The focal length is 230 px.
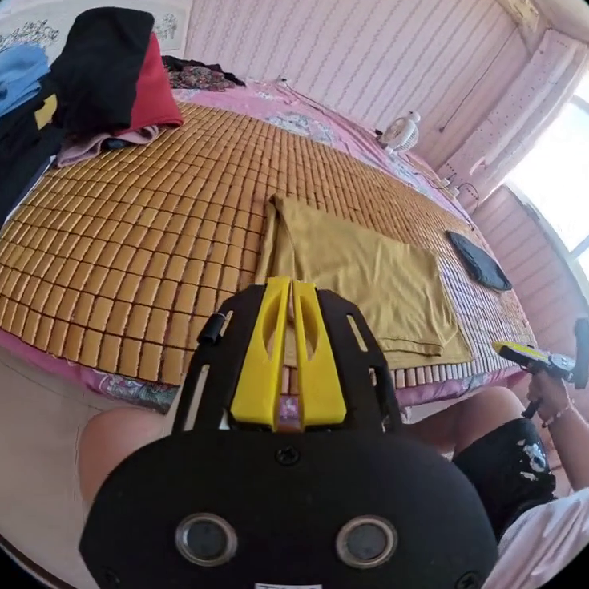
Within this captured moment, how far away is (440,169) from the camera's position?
5.884 ft

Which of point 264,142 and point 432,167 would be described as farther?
point 432,167

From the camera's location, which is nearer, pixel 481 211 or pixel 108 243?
pixel 108 243

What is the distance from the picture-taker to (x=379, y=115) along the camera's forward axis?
1.490m

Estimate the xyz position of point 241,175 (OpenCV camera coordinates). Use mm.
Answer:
(-115, -253, 437)

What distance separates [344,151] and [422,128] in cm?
151.3

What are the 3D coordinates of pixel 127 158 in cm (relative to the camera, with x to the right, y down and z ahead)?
(-35.5, -27.8, 34.2)

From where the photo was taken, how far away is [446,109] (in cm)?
130.3

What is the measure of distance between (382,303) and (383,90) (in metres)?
1.986

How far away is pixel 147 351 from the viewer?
0.217m

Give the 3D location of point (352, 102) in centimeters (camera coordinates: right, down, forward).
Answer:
(48.1, -157.8, 141.6)

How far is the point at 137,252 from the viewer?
0.265 m

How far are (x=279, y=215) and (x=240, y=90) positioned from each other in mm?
1068

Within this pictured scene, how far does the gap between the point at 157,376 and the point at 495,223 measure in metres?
2.260

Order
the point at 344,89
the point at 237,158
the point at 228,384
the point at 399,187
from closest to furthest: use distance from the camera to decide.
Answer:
the point at 228,384 → the point at 237,158 → the point at 399,187 → the point at 344,89

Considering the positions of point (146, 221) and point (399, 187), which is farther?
point (399, 187)

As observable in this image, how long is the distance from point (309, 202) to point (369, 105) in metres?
1.762

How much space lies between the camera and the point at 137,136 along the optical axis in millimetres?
344

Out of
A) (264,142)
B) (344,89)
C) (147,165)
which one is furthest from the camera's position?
(344,89)

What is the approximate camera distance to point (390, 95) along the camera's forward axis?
1316mm

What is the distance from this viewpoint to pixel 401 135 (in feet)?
3.341

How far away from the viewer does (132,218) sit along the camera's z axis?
0.283 m

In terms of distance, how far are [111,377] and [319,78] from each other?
2103 millimetres
